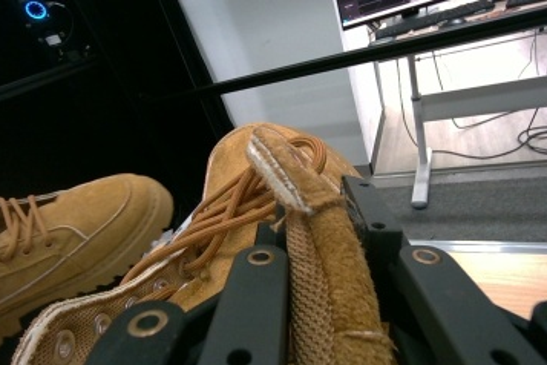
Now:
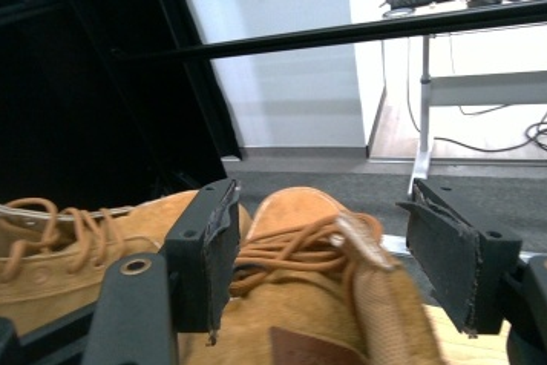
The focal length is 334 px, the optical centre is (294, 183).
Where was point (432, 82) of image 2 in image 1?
[422, 99]
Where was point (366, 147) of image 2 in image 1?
[370, 165]
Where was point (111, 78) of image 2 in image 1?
[138, 119]
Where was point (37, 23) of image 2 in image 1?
[80, 78]
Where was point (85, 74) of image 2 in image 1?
[117, 116]
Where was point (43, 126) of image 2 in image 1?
[83, 162]
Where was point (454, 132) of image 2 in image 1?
[451, 144]
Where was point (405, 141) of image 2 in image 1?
[406, 157]
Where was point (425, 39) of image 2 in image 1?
[410, 62]
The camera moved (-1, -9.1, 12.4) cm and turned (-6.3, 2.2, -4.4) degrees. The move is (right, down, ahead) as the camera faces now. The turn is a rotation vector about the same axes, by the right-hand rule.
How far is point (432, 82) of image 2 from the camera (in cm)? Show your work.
Match in image 1: (422, 99)
Lens distortion: small
Without the rotation = (422, 99) rotated by (6.3, -2.2, 4.4) degrees = (419, 70)
Shift in x = 419 - 432 = -13 px
Pixels from centre = 419 - 294 = 125 px
Depth = (focal length * move right - pixels from centre * move ahead) / shift = (334 * (-1) - 125 * 12.4) / (-13) = (-334 - 1550) / (-13) = -1884 / (-13) = 144.9 cm
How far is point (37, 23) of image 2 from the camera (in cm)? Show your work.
Match in image 1: (80, 78)
Lens distortion: small
Without the rotation = (80, 78) rotated by (6.3, -2.2, 4.4) degrees = (62, 14)
Shift in x = 62 - 37 = 25 px
Pixels from centre = 62 - 294 = -232 px
Depth = (focal length * move right - pixels from centre * move ahead) / shift = (334 * (-1) - (-232) * 12.4) / 25 = (-334 - (-2876.8)) / 25 = 2542.8 / 25 = 101.7 cm
